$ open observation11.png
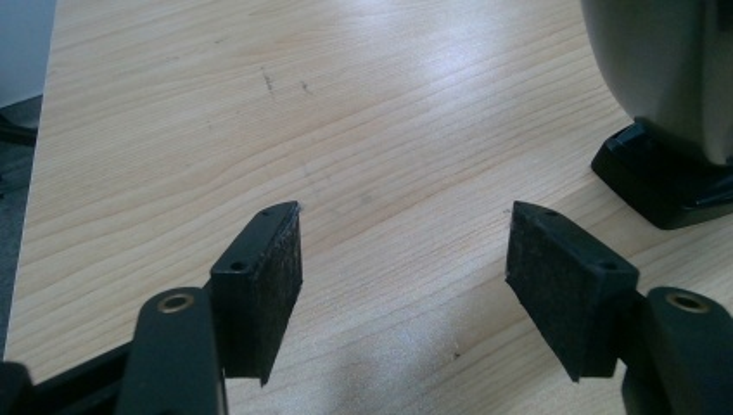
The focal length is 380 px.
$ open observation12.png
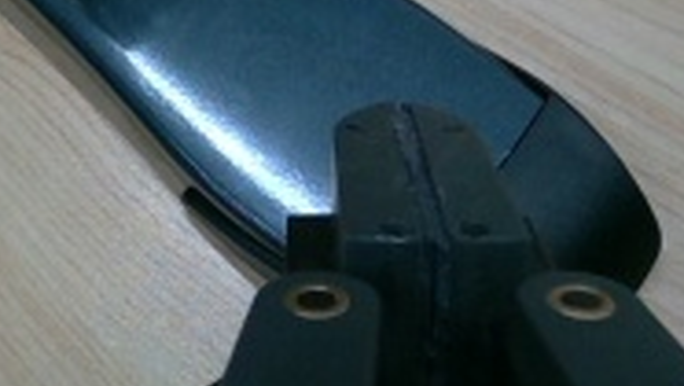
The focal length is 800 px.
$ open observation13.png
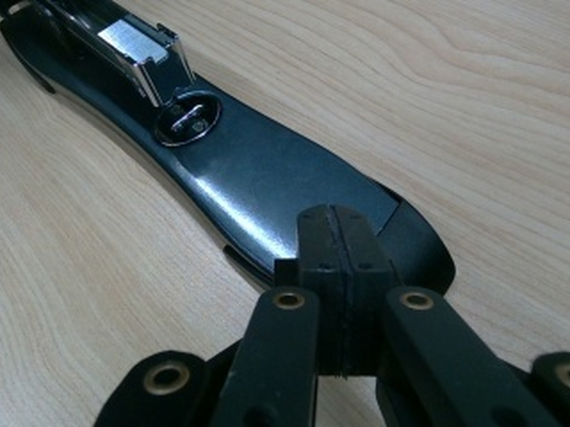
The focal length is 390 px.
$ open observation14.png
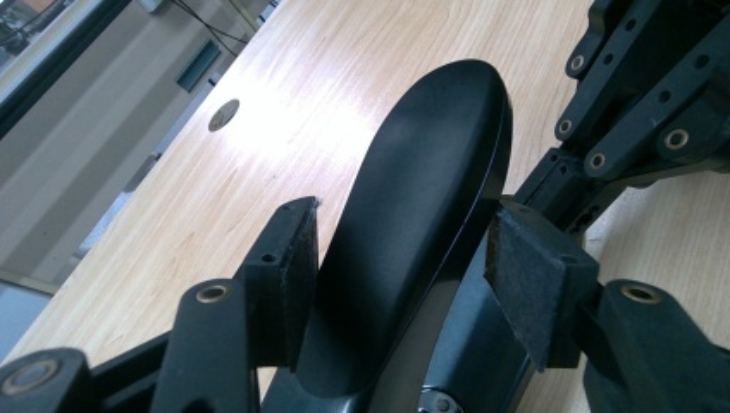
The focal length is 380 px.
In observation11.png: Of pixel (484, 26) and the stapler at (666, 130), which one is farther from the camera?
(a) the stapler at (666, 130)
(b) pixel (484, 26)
b

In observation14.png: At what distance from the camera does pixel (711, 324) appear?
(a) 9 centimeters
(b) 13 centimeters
b

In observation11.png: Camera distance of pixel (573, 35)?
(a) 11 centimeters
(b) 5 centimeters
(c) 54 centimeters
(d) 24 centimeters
d

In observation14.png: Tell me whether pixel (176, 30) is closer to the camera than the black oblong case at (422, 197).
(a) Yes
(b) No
b

